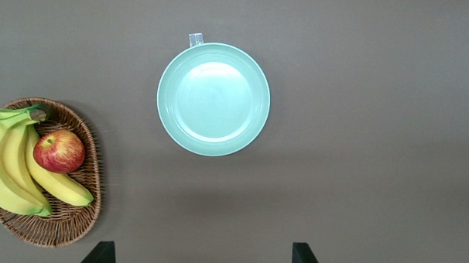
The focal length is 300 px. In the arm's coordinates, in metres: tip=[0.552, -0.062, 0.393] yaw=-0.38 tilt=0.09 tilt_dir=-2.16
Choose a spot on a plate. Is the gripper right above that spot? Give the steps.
Plate: at (213, 90)
Spot straight below the gripper: (221, 132)
Gap right in the picture ≈ -0.013 m
Gap up in the picture ≈ 0.078 m
Picture right, in the arm's axes = (cos(yaw), sin(yaw)) = (cos(-0.38), sin(-0.38)) = (0.929, -0.371)
Picture up, in the arm's axes = (-sin(yaw), cos(yaw)) = (0.371, 0.929)
Move = gap right × picture right + gap up × picture up = -0.013 × (0.929, -0.371) + 0.078 × (0.371, 0.929) = (0.017, 0.077) m
Goal = tip + move = (0.552, -0.062) + (0.017, 0.077) = (0.569, 0.015) m
Length of the move = √(0.017² + 0.077²) = 0.079 m
Lined up (within 0.02 m)? 0.079 ≥ 0.02, so no
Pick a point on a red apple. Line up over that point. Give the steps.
Red apple: at (59, 151)
Spot straight below the gripper: (221, 132)
Gap right in the picture ≈ -0.268 m
Gap up in the picture ≈ -0.016 m
Picture right, in the arm's axes = (cos(yaw), sin(yaw)) = (cos(-0.38), sin(-0.38)) = (0.929, -0.371)
Picture up, in the arm's axes = (-sin(yaw), cos(yaw)) = (0.371, 0.929)
Move = gap right × picture right + gap up × picture up = -0.268 × (0.929, -0.371) + (-0.016) × (0.371, 0.929) = (-0.255, 0.085) m
Goal = tip + move = (0.552, -0.062) + (-0.255, 0.085) = (0.297, 0.023) m
Length of the move = √((-0.255)² + 0.085²) = 0.269 m
Already lined up (within 0.02 m)? 0.269 ≥ 0.02, so no
